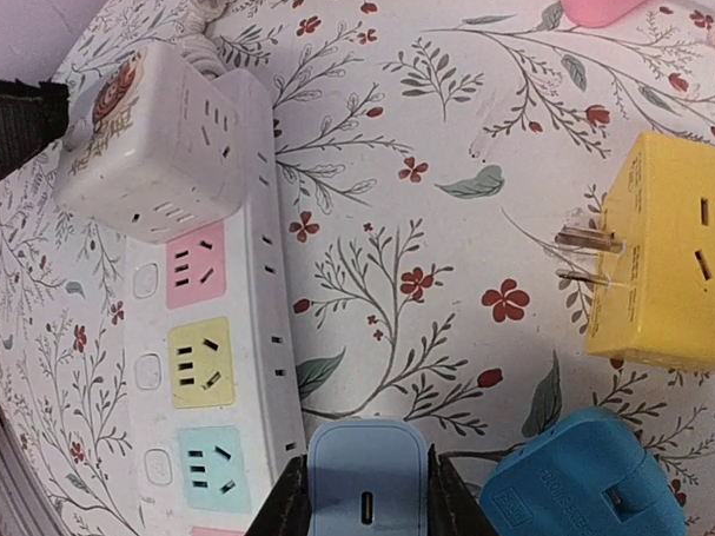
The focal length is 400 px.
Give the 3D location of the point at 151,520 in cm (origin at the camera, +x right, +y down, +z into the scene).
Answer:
(-9.2, 11.2, 13.8)

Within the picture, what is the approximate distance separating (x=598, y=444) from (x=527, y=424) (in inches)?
1.30

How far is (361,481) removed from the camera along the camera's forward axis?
0.081m

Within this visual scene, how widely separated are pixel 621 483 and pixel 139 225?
193 mm

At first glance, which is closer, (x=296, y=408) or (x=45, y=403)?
(x=296, y=408)

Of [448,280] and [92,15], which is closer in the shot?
[448,280]

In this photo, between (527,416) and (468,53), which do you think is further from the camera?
(468,53)

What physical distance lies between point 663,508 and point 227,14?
0.369m

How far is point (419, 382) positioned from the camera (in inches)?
5.78

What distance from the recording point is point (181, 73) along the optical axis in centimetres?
12.6

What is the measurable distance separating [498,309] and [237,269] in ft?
0.329

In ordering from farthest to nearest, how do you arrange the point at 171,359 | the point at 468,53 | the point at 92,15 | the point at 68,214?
the point at 92,15 → the point at 68,214 → the point at 468,53 → the point at 171,359

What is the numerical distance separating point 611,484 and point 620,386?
0.040m

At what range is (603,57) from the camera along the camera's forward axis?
0.492ft

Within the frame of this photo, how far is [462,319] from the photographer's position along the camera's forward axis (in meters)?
0.147

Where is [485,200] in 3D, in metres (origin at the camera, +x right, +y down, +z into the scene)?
(0.052, -0.027, 0.155)

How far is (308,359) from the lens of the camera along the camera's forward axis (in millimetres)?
164

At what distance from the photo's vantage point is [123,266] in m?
0.219

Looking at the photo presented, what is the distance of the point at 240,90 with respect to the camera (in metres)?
0.175

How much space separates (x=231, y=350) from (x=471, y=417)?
9.2cm

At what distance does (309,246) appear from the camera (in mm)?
177

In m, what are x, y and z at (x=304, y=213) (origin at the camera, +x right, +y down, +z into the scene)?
(-0.024, -0.025, 0.182)

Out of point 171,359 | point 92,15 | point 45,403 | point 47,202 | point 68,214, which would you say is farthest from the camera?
point 92,15
